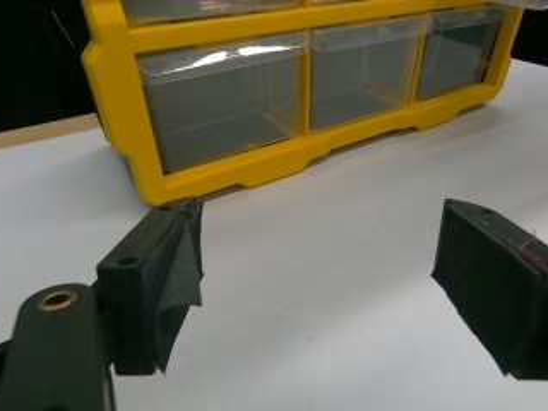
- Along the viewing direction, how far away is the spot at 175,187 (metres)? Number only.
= 0.259
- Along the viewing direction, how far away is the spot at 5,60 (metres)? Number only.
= 1.078
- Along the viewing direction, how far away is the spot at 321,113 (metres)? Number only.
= 0.308
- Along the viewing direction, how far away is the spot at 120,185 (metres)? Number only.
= 0.303
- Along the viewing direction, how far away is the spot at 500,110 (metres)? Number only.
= 0.406
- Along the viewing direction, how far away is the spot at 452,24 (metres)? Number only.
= 0.316
